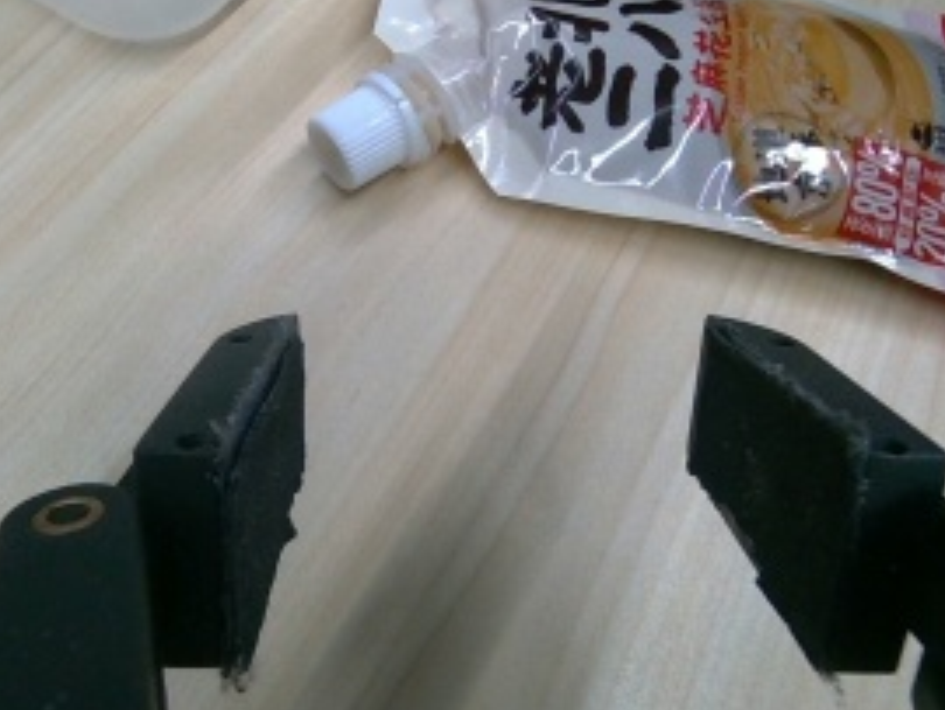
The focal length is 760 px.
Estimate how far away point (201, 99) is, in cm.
17.3
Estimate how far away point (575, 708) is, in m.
0.129
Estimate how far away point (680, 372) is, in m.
0.157
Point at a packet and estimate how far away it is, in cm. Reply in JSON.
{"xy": [659, 89], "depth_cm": 16.4}
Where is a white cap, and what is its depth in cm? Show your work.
Pixel: (369, 138)
Edge pixels: (320, 154), (411, 109)
Size in pixels = sqrt((411 - 320)**2 + (154 - 109)**2) = 102 px
True size ~ 2.1 cm
Distance = focal length * true size / size in pixels = 760 * 2.1 / 102 = 15.6 cm
